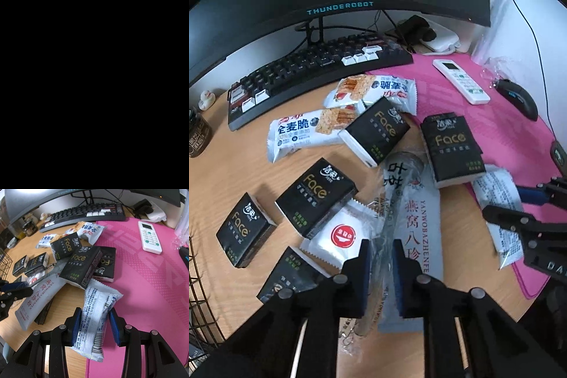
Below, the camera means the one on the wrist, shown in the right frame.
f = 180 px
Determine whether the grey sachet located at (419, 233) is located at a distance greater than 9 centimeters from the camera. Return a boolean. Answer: True
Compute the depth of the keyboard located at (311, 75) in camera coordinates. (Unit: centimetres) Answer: 20.1 centimeters.
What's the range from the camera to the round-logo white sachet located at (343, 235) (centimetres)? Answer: 14.6 centimeters.
